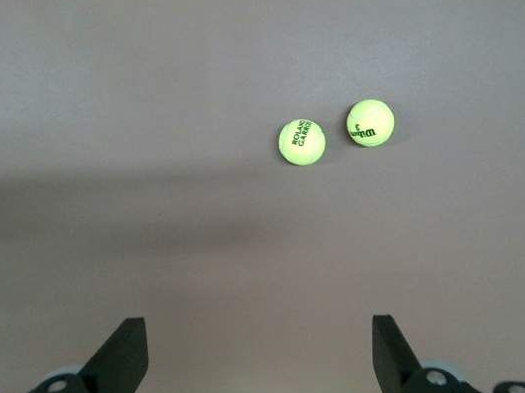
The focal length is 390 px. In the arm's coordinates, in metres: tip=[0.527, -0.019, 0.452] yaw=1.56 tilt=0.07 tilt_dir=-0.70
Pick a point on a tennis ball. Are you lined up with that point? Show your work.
Tennis ball: pixel (301, 139)
Spot straight below the gripper: (287, 172)
Offset right in the image ≈ 0.021 m
Offset up in the image ≈ 0.056 m
Image right, in the arm's axes = (cos(yaw), sin(yaw)) = (cos(1.56), sin(1.56)) = (0.011, 1.000)
Image up, in the arm's axes = (-sin(yaw), cos(yaw)) = (-1.000, 0.011)
Move = offset right × image right + offset up × image up = 0.021 × (0.011, 1.000) + 0.056 × (-1.000, 0.011) = (-0.056, 0.022) m
New position = tip + move = (0.527, -0.019) + (-0.056, 0.022) = (0.471, 0.003) m
Distance to move = √((-0.056)² + 0.022²) = 0.060 m
Lined up (within 0.02 m)? 0.060 ≥ 0.02, so no
